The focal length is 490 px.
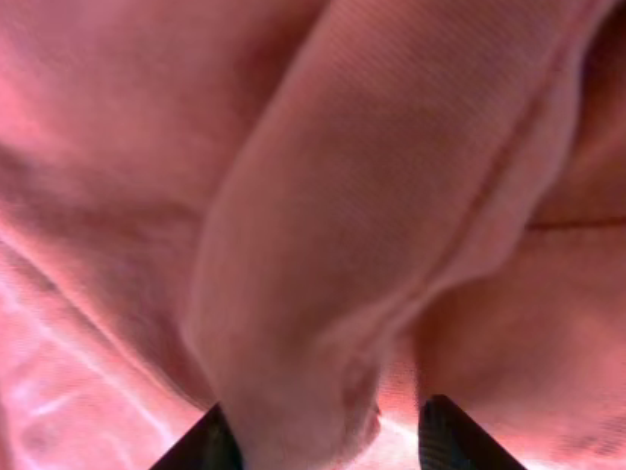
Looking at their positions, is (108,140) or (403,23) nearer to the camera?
(403,23)

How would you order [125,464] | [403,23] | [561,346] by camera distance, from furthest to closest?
[125,464], [561,346], [403,23]

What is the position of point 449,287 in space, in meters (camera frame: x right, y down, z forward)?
(0.025, 0.010, 0.090)

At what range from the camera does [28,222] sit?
104 millimetres

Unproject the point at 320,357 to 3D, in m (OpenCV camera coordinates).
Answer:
(0.001, 0.022, 0.088)

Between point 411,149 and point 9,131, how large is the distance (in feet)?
0.26

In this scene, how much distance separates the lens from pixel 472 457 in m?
0.07

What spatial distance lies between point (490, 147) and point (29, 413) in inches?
5.07

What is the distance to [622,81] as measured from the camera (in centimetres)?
7.5

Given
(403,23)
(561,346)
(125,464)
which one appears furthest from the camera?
(125,464)

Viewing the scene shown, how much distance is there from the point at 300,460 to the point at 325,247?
0.142ft

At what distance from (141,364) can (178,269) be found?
0.02 metres

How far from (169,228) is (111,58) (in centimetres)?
3.3

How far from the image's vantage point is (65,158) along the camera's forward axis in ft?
0.33

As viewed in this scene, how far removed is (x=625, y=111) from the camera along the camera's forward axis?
77 millimetres

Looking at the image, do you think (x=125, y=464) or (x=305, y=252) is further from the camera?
(x=125, y=464)

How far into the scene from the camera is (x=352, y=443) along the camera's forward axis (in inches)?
3.91

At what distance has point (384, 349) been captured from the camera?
96mm

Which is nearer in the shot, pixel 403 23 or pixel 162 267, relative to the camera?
pixel 403 23

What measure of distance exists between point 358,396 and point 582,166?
0.192 feet

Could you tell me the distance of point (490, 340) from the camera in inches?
3.66

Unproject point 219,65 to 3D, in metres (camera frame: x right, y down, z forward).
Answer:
(-0.016, -0.029, 0.086)

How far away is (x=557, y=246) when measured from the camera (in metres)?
0.09
